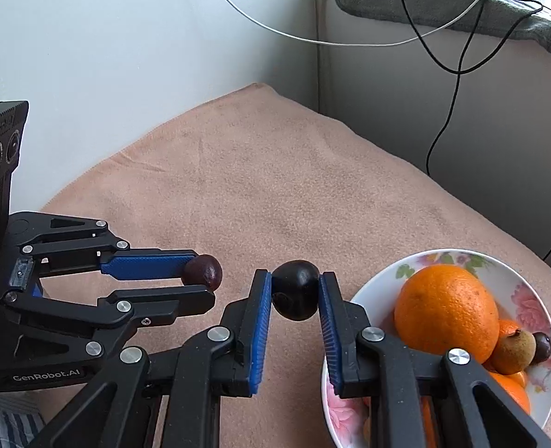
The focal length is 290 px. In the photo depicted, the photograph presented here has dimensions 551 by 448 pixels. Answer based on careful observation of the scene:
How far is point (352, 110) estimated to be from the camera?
475 millimetres

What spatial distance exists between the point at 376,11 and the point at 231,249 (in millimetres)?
376

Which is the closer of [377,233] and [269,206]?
[377,233]

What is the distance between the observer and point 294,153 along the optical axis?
1.006 feet

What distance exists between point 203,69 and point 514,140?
43.0cm

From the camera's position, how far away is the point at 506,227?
0.325 m

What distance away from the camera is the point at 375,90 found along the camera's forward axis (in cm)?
40.5

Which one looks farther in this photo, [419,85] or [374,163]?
[419,85]

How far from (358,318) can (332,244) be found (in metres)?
0.144

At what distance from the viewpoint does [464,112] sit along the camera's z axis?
295 millimetres

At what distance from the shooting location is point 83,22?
203mm

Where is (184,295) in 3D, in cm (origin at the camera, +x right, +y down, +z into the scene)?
(-4.6, 3.6, 13.6)

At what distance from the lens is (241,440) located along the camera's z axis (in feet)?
0.486

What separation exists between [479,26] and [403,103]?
0.582ft

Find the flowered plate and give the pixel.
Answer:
(535, 299)

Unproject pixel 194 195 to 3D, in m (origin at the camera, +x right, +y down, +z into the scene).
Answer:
(-0.084, -0.028, 0.287)

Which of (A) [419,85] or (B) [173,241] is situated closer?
(B) [173,241]

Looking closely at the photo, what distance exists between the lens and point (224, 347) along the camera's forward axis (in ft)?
0.254
